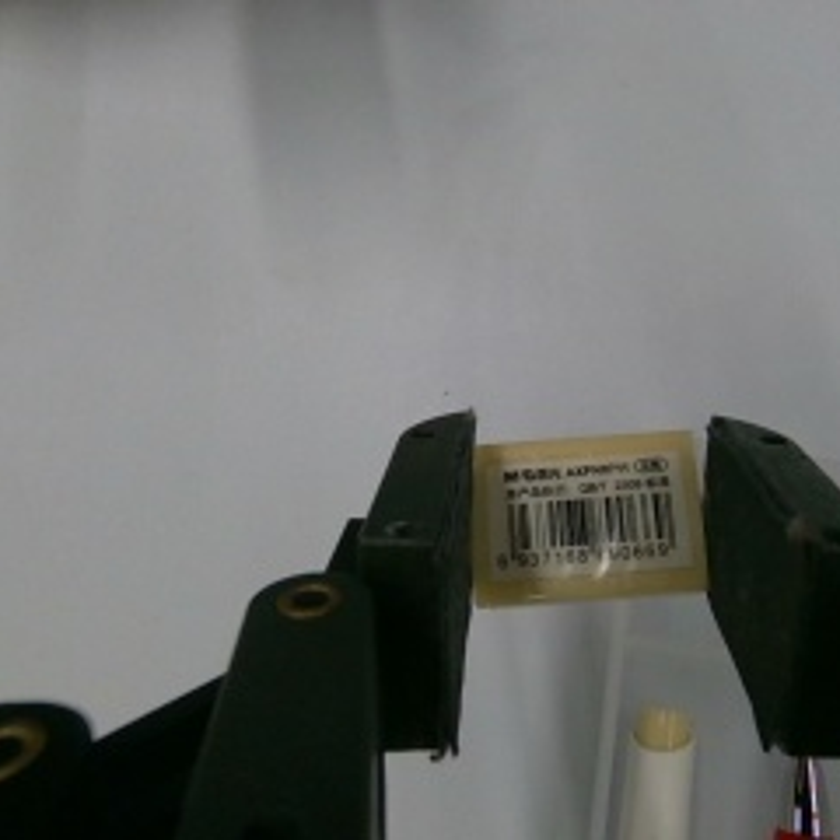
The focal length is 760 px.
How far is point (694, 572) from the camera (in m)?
0.090
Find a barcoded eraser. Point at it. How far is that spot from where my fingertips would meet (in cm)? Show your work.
Where the fingertips would meet: at (573, 464), depth ≈ 11.2 cm
Barcoded eraser: at (586, 519), depth ≈ 9.2 cm
Ahead = object depth - fingertip depth = 9.2 - 11.2 = -2.0 cm
Right of the fingertips ≈ 0.0 cm
Down from the fingertips ≈ 0.6 cm
Distance = sqrt(ahead^2 + right^2 + down^2) = sqrt((-2.0)^2 + 0.0^2 + 0.6^2) = 2.1 cm
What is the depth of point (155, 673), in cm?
16.4
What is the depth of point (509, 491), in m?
0.094
